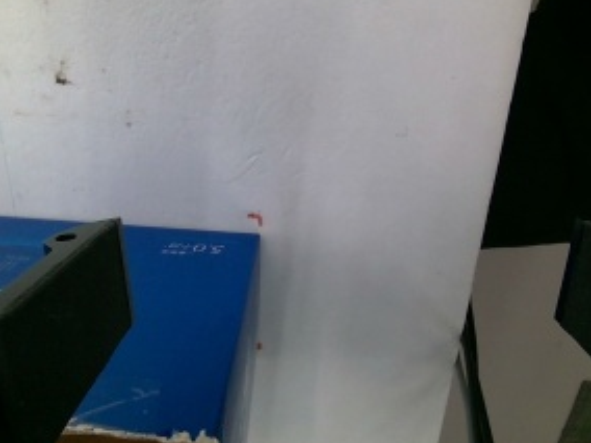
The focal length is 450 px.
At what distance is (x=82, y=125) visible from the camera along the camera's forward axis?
10.38 inches

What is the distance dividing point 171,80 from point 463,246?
0.670 ft

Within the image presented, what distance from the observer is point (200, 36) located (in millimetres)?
247

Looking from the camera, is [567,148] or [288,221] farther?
[567,148]

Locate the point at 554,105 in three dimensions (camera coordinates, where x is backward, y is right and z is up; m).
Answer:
(-0.344, 0.200, 0.090)

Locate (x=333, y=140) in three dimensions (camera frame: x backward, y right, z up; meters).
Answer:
(-0.266, 0.023, 0.048)

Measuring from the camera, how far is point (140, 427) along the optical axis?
13.8 centimetres

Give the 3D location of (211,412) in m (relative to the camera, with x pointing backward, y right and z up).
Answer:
(-0.145, -0.027, -0.061)

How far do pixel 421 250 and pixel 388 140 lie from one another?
7.6 cm

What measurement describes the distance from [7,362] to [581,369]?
1.469 metres

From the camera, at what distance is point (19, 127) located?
26.4cm

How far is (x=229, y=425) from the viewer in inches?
6.21

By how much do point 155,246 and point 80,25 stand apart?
12.6cm

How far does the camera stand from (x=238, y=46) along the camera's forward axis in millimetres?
249

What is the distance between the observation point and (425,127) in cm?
26.4

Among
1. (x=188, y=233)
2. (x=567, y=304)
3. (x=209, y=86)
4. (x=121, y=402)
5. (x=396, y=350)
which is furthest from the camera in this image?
(x=396, y=350)

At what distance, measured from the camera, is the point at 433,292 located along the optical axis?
300 millimetres

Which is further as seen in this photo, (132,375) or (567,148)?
(567,148)

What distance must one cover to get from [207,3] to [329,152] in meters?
0.105

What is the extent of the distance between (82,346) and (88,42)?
220mm

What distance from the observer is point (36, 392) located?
0.219 feet

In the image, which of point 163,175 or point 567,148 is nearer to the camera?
point 163,175

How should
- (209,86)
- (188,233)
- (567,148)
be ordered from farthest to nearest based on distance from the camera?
1. (567,148)
2. (188,233)
3. (209,86)
